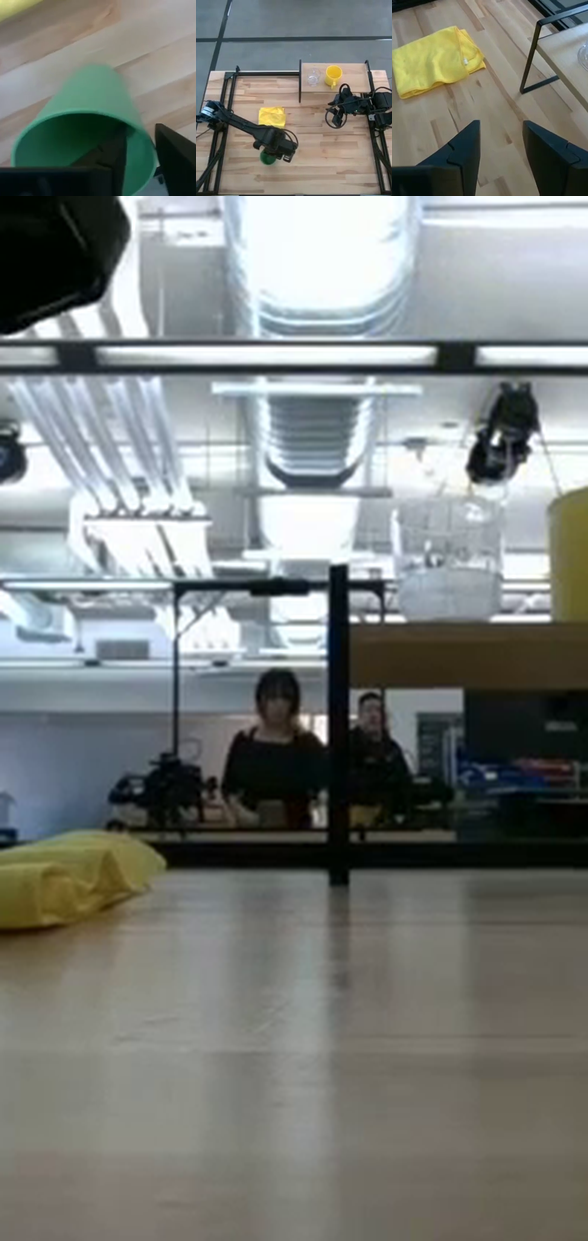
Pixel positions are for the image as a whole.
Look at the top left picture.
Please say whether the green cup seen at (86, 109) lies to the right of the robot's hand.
Nope

